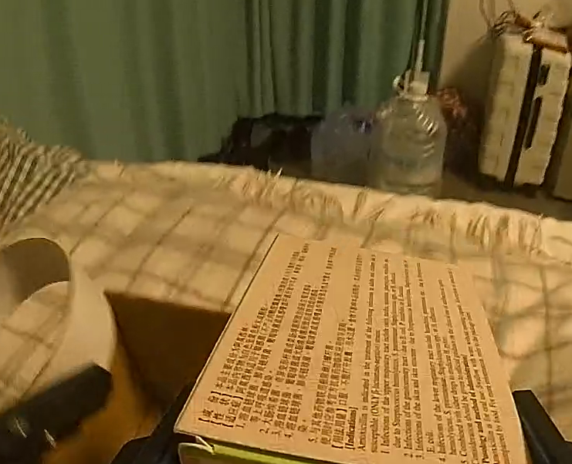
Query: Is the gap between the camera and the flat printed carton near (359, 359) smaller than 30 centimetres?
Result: Yes.
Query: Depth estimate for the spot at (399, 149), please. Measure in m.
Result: 1.601 metres.
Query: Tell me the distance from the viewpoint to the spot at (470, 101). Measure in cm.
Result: 187.7 centimetres.
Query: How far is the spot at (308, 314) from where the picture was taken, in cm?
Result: 12.6 centimetres.
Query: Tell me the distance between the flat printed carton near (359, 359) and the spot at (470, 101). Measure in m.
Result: 2.015 metres.
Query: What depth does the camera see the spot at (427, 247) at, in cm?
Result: 46.7 centimetres.
